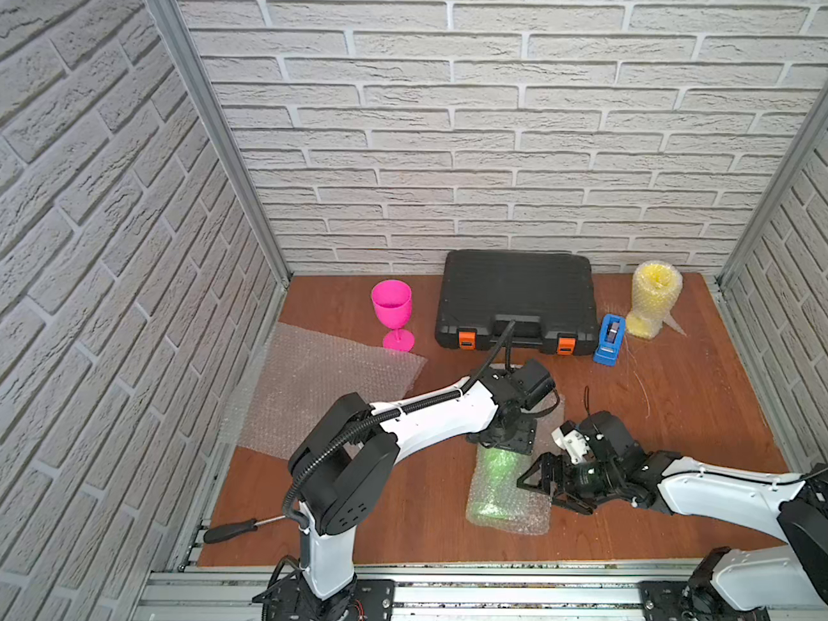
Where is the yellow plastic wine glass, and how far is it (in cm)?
(658, 284), 101.2 cm
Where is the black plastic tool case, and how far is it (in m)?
(548, 303), 1.073 m
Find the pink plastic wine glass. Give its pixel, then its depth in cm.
(390, 297), 99.1 cm
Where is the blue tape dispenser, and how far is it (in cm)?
(613, 328), 105.4 cm
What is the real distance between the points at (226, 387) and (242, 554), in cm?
35.6
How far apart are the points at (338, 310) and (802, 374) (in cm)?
106.1
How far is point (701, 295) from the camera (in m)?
1.212
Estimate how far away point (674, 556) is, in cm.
81.0
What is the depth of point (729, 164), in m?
1.019
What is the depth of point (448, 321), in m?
1.037
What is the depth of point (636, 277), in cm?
100.9
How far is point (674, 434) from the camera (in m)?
0.966
